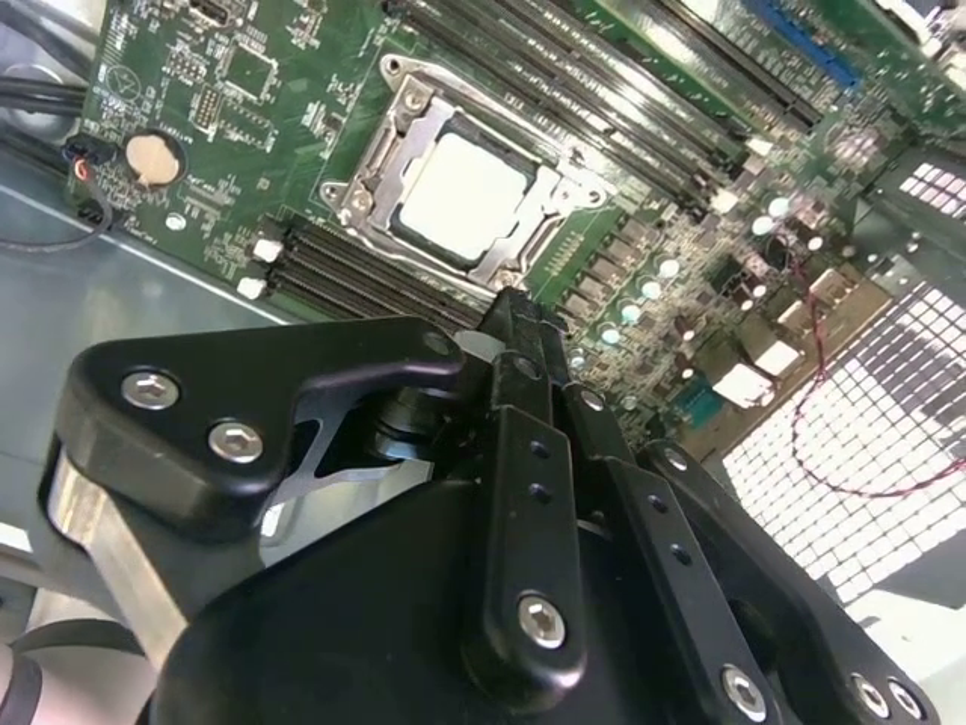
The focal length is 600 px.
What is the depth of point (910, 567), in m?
0.19
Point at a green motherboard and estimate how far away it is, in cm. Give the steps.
Pixel: (639, 162)
Opposite edges: (121, 218), (852, 218)
Size in the image = 852 - 121 = 731 px
Real size ≈ 31.2 cm
Depth = focal length × real size / size in the image = 600 × 31.2 / 731 = 25.6 cm
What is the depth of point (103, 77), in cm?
22.4
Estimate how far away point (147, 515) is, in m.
0.07
